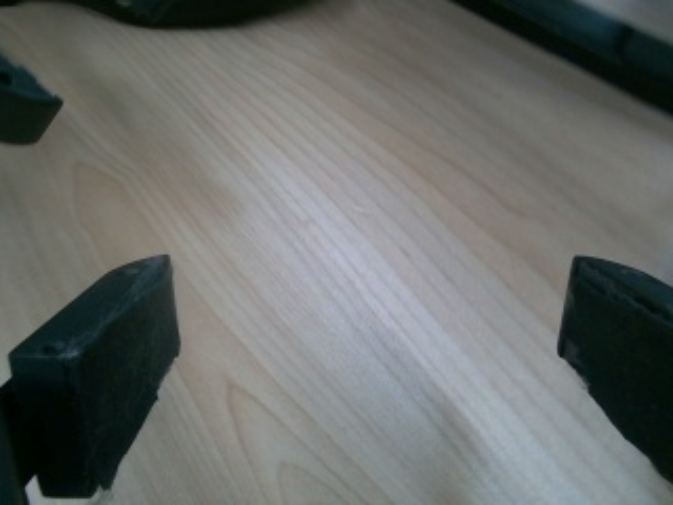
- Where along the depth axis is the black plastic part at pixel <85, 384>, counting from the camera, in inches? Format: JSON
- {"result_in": 2.8}
